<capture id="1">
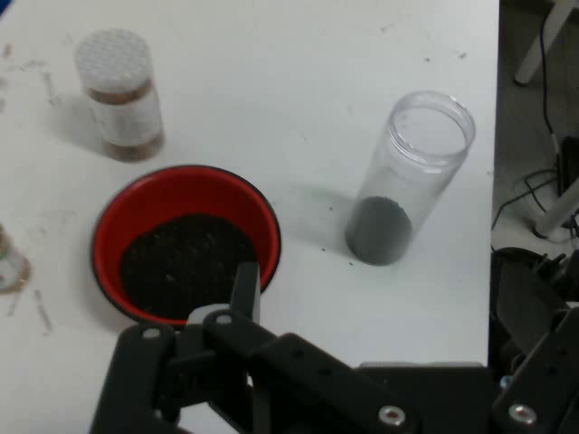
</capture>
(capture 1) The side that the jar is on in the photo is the right.
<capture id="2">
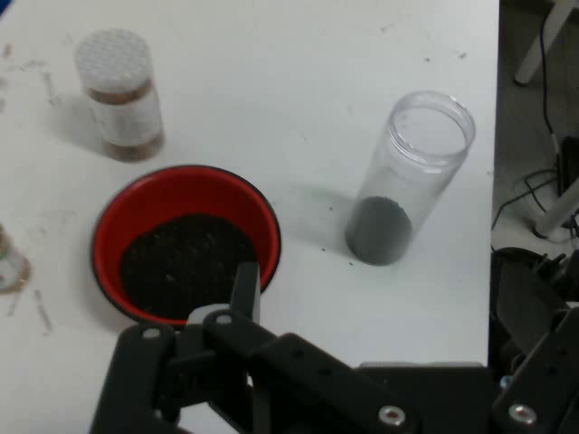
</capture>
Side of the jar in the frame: right.
